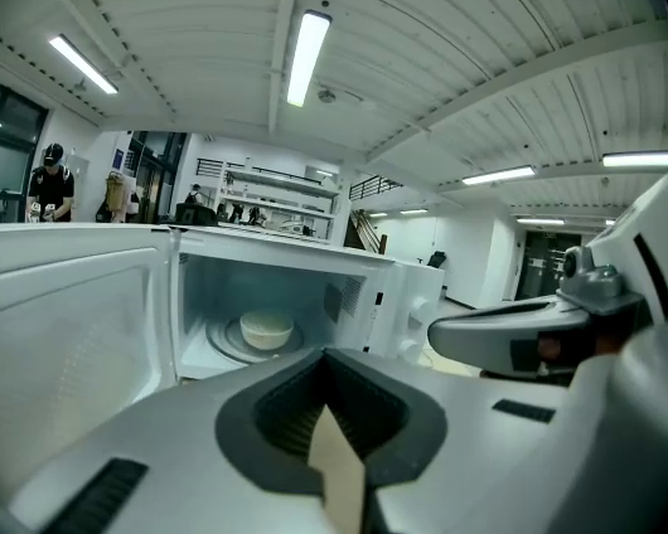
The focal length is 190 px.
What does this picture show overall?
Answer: A robot gripper's view of an open appliance with a dish inside, in a large room with strip lights on the ceiling.
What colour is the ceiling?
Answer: The ceiling is white.
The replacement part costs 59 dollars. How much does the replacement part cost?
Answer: 59 dollars
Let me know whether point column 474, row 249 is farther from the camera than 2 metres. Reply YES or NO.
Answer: YES
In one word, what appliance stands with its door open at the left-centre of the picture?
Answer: Microwave
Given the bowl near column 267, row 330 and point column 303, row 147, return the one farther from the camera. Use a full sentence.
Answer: Between the bowl near column 267, row 330 and point column 303, row 147, the greater distance from the camera belongs to point column 303, row 147.
